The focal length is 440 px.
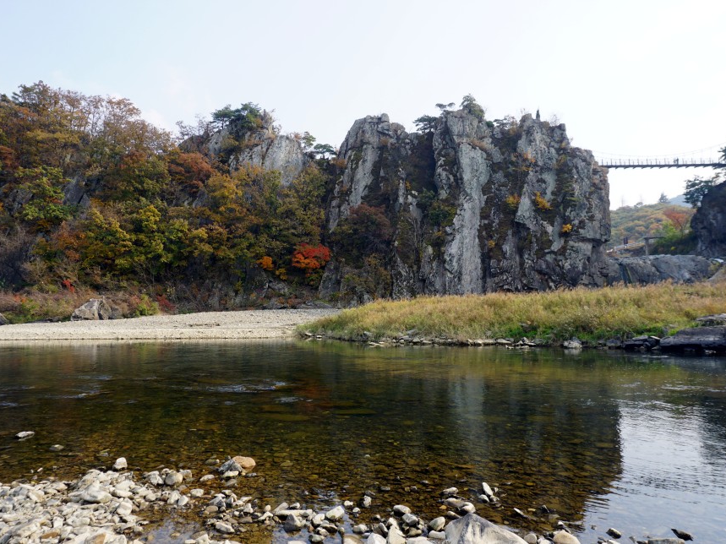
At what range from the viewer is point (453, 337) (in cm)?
2090

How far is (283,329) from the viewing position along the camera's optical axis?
29014 mm

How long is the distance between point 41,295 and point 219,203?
63.3 ft

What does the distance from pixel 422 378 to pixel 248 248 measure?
37718 millimetres

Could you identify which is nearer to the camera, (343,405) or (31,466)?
(31,466)

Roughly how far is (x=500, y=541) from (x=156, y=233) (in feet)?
149

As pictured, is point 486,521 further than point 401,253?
No

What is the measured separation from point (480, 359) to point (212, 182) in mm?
40372

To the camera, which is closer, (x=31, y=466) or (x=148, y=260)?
(x=31, y=466)

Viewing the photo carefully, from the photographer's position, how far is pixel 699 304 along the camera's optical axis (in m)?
18.4

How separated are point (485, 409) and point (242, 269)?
1636 inches

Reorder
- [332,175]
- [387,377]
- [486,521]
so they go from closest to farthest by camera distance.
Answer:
[486,521] → [387,377] → [332,175]

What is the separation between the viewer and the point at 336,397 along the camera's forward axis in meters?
9.39

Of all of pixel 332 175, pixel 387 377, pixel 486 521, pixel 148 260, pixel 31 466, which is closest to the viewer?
pixel 486 521

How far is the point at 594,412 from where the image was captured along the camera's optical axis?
7.88 m

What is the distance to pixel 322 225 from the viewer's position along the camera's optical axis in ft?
168

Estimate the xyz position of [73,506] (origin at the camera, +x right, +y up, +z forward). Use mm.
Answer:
(-2836, -2299, 4195)

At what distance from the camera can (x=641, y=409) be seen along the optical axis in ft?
26.6

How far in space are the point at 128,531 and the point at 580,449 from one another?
17.8 ft

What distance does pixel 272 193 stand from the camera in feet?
161

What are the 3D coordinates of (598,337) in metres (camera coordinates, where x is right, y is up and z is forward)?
(9.73, -2.70, 18.39)

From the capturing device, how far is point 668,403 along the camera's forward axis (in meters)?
8.51

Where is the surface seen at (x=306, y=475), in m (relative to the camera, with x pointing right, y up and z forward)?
(-0.67, -2.39, 5.12)
